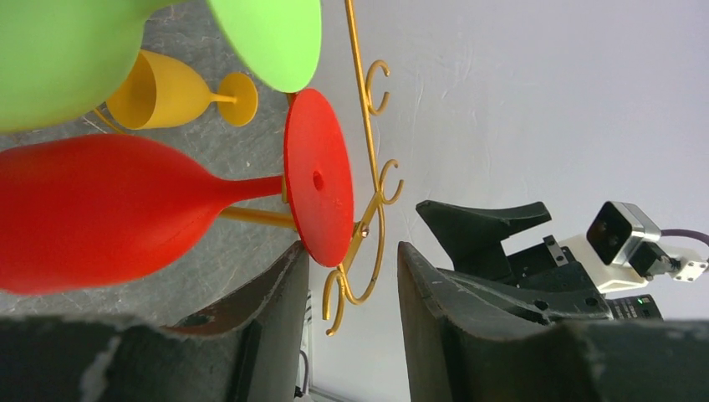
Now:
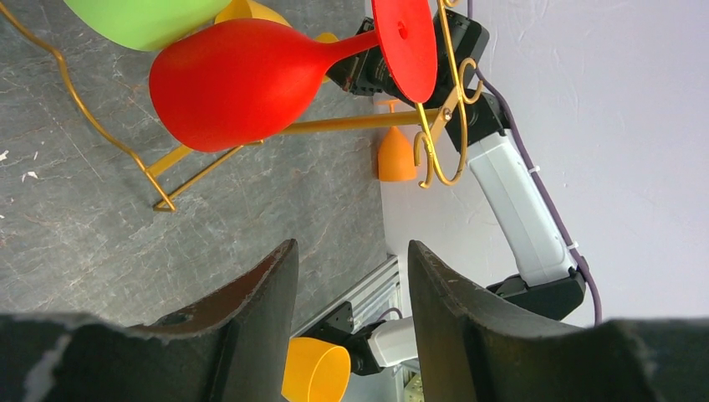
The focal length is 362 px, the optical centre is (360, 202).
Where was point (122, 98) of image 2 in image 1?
out of view
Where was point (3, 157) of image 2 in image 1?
out of view
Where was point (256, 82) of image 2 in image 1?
[132, 212]
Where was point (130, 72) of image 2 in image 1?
out of view
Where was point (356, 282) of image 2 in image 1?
hidden
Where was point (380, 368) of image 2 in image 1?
out of view
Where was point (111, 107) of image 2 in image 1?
out of view
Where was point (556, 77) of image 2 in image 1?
[473, 138]
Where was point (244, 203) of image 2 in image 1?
hidden
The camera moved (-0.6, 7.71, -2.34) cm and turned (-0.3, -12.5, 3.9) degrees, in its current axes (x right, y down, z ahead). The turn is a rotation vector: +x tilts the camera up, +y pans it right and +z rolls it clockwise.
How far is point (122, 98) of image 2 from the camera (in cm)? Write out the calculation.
Same point in image 1: out of view, so can't triangulate
Depth ≈ 38.1 cm
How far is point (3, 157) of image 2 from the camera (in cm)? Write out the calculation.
Same point in image 1: out of view, so can't triangulate
Depth ≈ 31.0 cm
